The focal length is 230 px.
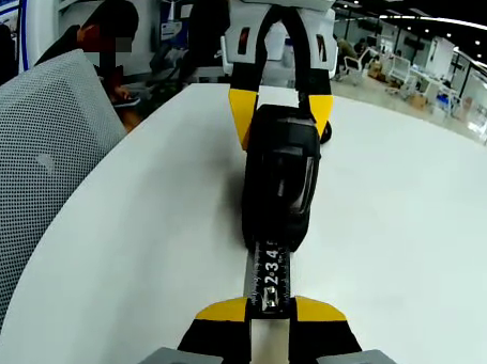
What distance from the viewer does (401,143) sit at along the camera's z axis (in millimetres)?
310

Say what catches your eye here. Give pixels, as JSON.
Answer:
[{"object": "light strip", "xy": [450, 21]}]

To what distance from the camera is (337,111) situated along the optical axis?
0.39m

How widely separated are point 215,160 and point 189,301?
0.15 metres

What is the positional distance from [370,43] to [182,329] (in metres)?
5.88

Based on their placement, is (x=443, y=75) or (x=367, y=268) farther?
(x=443, y=75)

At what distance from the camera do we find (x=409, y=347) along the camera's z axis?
3.48 inches

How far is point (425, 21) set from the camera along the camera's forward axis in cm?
287.2

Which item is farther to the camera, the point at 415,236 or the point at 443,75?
the point at 443,75

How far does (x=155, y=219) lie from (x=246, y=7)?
0.19m

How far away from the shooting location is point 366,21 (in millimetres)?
3693

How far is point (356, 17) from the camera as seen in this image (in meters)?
3.75

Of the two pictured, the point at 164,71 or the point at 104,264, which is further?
the point at 164,71

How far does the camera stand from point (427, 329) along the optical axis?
0.10 m

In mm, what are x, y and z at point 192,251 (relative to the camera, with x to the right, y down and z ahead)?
(-38, 50, 155)

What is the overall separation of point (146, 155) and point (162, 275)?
0.16m

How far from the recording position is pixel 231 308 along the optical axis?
0.09 meters

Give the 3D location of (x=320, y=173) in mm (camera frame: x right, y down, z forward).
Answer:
(81, -9, 230)
